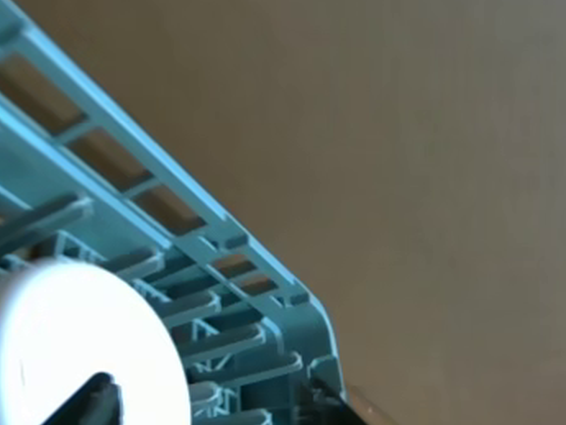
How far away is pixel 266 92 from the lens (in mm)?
359

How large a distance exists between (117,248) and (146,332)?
0.416 ft

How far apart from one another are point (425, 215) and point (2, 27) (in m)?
0.363

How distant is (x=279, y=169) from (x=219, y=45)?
12.0 cm

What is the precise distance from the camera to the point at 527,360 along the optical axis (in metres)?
0.721

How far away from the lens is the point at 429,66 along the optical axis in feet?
1.164

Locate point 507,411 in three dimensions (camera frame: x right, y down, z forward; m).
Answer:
(0.343, 0.307, 0.877)

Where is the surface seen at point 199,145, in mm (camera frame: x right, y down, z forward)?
(-63, -50, 393)

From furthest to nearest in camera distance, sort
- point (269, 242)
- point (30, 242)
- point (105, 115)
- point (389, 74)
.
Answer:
point (269, 242)
point (389, 74)
point (105, 115)
point (30, 242)

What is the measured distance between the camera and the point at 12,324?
0.162m

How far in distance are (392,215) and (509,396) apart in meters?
0.498

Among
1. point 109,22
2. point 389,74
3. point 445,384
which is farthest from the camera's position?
point 445,384

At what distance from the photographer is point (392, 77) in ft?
1.177

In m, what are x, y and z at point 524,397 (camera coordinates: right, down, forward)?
(0.348, 0.271, 0.832)

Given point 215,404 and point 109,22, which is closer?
point 109,22

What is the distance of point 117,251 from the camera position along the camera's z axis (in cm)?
33.3

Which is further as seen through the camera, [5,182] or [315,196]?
[315,196]

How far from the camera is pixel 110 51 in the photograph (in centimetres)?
32.5

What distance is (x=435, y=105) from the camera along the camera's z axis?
1.249ft

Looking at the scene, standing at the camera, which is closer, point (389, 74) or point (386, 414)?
point (389, 74)

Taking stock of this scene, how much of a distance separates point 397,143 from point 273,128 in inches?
3.67

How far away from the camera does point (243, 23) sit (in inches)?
12.54

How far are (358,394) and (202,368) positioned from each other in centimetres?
44.3
